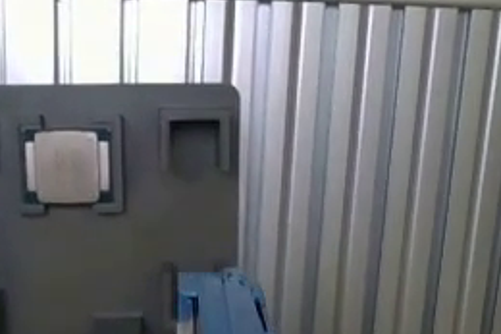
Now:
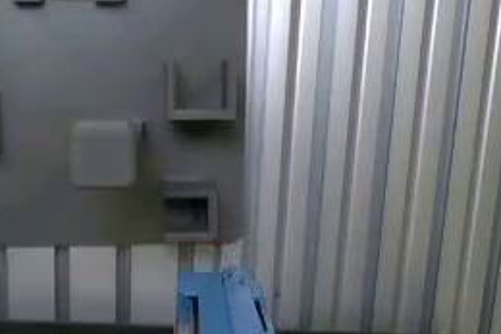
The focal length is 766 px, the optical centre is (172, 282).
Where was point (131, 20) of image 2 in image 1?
[130, 228]
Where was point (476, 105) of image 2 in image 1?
[454, 295]
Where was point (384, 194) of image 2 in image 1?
out of view
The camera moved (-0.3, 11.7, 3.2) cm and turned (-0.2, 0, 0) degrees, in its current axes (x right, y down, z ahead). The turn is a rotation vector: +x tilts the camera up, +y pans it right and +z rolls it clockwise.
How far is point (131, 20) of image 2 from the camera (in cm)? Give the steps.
In image 1: (130, 228)
Lens distortion: small
With the camera's turn undone = (130, 228) rotated by (0.2, 0, 0) degrees = (130, 225)
Parallax in y = 225 - 20 = 205 px
Pixels from centre = 225 - 282 = -57 px
Depth = (focal length * move down - pixels from centre * move ahead) / parallax = (766 * 11.7 - (-57) * 3.2) / 205 = (8962.2 - (-182.4)) / 205 = 9144.6 / 205 = 44.6 cm
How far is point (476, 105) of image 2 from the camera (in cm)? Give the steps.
In image 1: (454, 295)
Lens distortion: small
With the camera's turn undone = (454, 295) rotated by (0.2, 0, 0) degrees = (454, 292)
Parallax in y = 292 - 105 = 187 px
Pixels from centre = 292 - 282 = 10 px
Depth = (focal length * move down - pixels from centre * move ahead) / parallax = (766 * 11.7 - 10 * 3.2) / 187 = (8962.2 - 32) / 187 = 8930.2 / 187 = 47.8 cm
